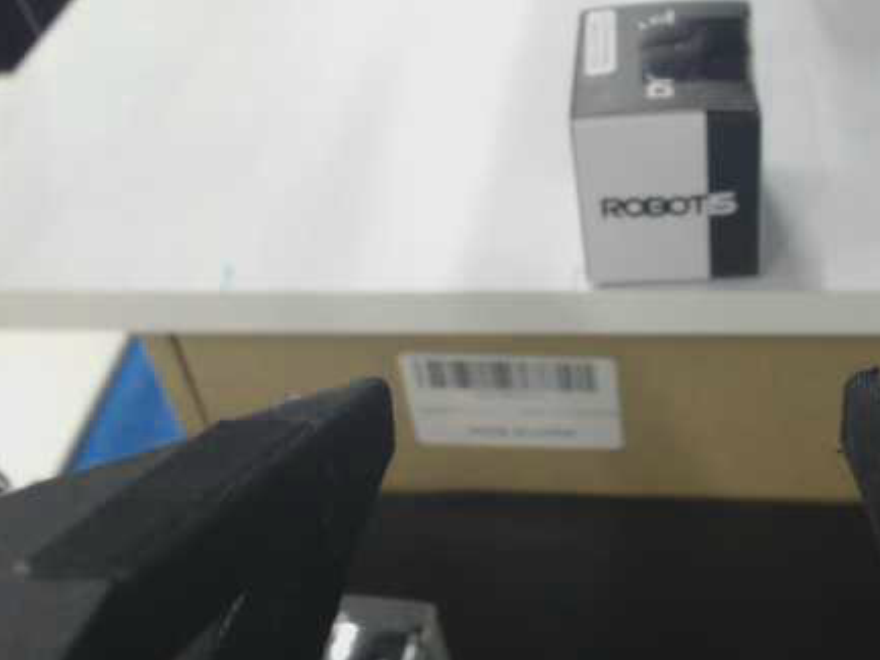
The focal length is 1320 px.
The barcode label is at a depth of 42.6 centimeters.
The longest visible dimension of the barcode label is 7.1 centimeters.
